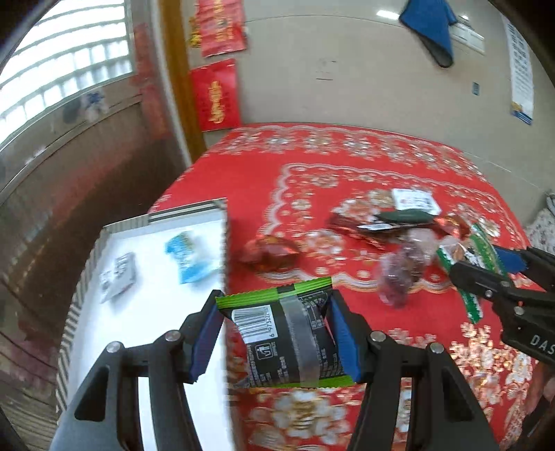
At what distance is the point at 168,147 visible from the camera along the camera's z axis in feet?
2.083

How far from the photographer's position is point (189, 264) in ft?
0.732

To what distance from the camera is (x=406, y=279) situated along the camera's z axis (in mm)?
180

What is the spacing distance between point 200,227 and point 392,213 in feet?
0.906

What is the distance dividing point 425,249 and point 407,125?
0.580 metres

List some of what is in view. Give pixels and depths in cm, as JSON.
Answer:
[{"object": "grey packet", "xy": [118, 278], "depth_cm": 21.4}, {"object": "blue packet", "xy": [189, 255], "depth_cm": 22.9}, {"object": "striped box", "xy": [194, 208], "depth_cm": 28.4}]

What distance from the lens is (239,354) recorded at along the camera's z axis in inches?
6.91

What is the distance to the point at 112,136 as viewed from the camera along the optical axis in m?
0.390

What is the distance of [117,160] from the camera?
1.416ft

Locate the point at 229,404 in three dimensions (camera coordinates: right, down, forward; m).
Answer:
(-0.032, 0.120, 0.118)

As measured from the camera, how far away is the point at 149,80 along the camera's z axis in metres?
0.437

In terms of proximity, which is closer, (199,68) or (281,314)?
(281,314)

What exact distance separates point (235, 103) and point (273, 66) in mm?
180

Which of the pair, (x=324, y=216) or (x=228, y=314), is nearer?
(x=228, y=314)

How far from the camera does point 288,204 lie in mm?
322

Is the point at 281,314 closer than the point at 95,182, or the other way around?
the point at 281,314

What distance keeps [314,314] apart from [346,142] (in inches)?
20.19

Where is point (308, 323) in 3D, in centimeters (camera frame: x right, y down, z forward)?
(1.5, 3.8, 9.0)
